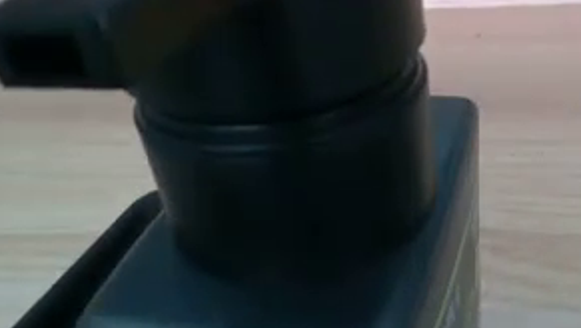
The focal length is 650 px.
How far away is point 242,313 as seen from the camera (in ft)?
0.217

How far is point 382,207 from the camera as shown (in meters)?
0.068

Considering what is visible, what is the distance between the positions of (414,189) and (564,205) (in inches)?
6.78

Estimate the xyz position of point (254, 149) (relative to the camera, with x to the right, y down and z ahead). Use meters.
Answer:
(-0.003, -0.001, 0.062)

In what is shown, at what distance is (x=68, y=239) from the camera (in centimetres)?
25.9

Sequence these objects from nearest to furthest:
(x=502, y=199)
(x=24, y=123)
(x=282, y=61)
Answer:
(x=282, y=61) → (x=502, y=199) → (x=24, y=123)

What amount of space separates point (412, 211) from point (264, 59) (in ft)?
0.082

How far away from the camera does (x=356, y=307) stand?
0.064 metres

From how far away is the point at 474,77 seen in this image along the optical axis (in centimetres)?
31.4

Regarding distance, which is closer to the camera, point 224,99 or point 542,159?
point 224,99

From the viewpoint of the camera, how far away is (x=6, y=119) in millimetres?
357

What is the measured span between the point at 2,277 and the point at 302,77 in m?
0.218

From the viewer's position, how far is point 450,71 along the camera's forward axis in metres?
0.325

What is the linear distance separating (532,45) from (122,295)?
308mm

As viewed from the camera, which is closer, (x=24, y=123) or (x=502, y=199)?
(x=502, y=199)

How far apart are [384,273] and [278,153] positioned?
0.057ft

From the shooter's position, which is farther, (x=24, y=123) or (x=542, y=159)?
(x=24, y=123)

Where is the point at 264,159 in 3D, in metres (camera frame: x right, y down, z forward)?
(-0.002, 0.000, 0.063)

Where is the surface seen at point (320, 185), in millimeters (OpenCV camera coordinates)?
(3, 2, 64)

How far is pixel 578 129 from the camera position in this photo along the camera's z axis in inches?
10.27

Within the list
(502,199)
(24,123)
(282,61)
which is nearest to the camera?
(282,61)

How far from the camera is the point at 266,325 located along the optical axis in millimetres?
64
